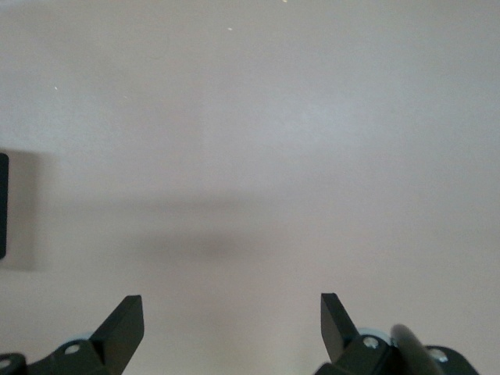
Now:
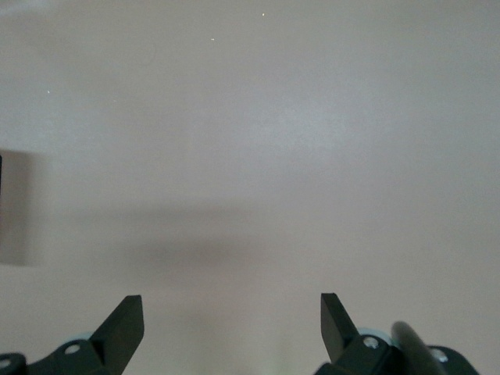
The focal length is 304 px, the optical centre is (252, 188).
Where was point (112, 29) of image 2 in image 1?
[122, 19]
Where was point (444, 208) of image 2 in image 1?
[482, 212]
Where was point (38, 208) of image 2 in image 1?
[46, 211]
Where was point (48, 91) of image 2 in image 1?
[56, 87]
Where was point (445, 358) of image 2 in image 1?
on the gripper
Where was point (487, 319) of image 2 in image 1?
out of view
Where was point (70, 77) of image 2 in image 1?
[78, 72]
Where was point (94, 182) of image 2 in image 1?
[104, 183]
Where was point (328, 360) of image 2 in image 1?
on the gripper
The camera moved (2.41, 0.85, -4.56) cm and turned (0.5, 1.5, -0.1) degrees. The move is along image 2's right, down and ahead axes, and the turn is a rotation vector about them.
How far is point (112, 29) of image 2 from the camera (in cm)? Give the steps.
Same point in image 1: (122, 19)
Lens distortion: small
Without the rotation = (122, 19) rotated by (-0.5, -1.5, 0.1) degrees = (113, 20)
Shift in y = 20 − 29 = -9 px, too small to triangulate
Depth ≈ 62.3 cm
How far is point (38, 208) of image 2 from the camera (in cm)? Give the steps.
Same point in image 1: (46, 211)
Lens distortion: small
Without the rotation = (46, 211) rotated by (-0.5, -1.5, 0.1) degrees = (34, 214)
Shift in y = 214 − 208 = 6 px, too small to triangulate
Depth ≈ 66.1 cm
